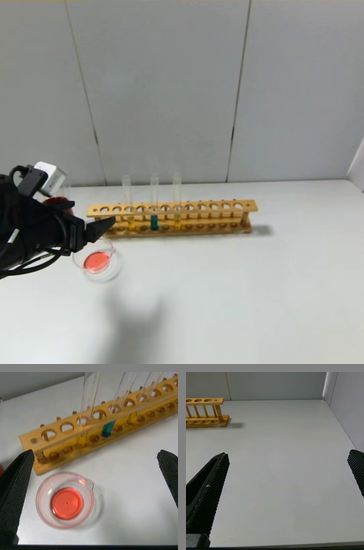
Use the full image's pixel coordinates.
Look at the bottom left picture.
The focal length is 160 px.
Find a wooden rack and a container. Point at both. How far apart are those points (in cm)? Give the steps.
Wooden rack: pixel (114, 419), depth: about 26.9 cm
Container: pixel (65, 500), depth: about 28.5 cm
Offset in the image plane: about 16.4 cm
Depth offset = 28.5 - 26.9 = 1.6 cm
Distance = sqrt(offset in the image plane^2 + depth offset^2) = sqrt(16.4^2 + 1.6^2) = 16.5 cm
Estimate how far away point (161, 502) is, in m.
0.29
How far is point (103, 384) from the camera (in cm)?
43.0
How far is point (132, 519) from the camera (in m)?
0.27
